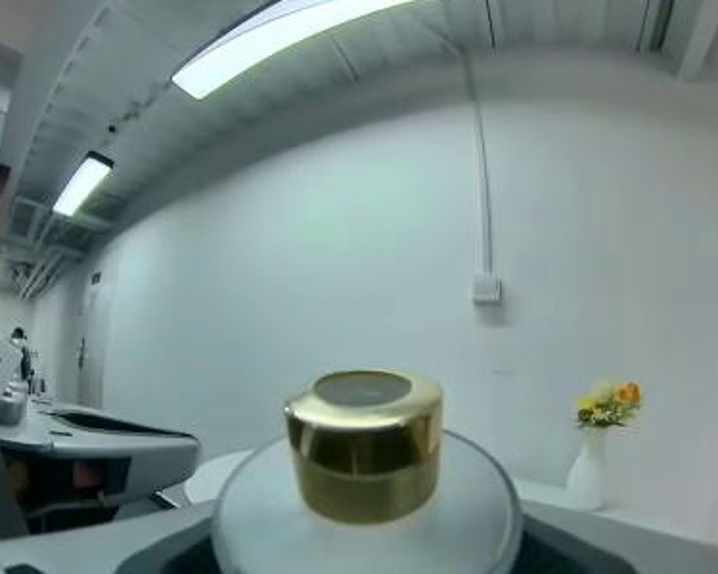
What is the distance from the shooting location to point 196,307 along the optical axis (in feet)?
4.933

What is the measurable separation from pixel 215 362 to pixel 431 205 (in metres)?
1.220

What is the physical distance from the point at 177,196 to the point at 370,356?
1.927 metres

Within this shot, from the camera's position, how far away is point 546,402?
0.715m

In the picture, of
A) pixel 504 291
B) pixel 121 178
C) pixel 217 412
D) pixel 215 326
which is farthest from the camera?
pixel 121 178

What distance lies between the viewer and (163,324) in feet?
5.349

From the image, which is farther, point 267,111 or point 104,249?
point 104,249

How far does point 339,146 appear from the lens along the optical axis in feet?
4.419

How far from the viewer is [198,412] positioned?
1.312 metres

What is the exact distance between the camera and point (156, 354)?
160.5 centimetres

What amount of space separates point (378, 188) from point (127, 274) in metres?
2.188

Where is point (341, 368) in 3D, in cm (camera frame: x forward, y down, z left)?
(102.7, 29.6, 6.5)

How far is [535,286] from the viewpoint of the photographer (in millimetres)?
830

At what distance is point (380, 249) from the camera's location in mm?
1098

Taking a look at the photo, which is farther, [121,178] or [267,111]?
[121,178]

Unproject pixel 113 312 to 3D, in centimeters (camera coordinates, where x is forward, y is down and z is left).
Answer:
(205.8, 12.7, 208.6)

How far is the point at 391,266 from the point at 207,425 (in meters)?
1.186

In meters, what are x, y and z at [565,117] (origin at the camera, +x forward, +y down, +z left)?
(0.932, -0.690, -0.774)

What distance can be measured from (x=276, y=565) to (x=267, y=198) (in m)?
1.578

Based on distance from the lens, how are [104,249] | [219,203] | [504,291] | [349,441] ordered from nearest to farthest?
[349,441], [504,291], [219,203], [104,249]

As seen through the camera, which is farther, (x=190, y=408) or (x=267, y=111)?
(x=267, y=111)

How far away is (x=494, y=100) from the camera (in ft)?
3.535

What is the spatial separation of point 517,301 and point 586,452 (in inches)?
19.06
